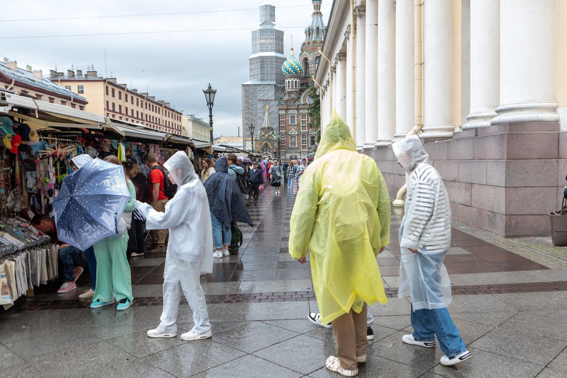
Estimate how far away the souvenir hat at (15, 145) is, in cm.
640.2
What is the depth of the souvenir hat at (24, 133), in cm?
665.6
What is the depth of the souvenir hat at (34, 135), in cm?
680.5
